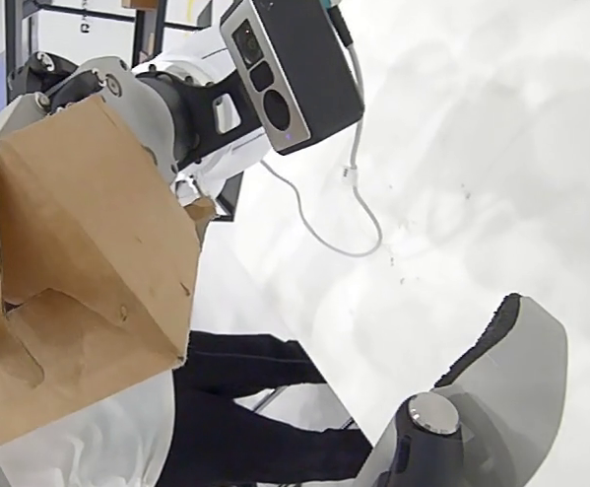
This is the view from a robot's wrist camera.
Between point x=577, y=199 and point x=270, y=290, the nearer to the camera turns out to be point x=577, y=199.
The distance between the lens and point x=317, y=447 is 1030 millimeters.
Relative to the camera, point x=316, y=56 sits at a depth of 200 millimeters.
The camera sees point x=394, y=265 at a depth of 450 millimeters.
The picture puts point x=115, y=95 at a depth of 225 millimeters.
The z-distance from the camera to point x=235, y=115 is 274 millimeters.
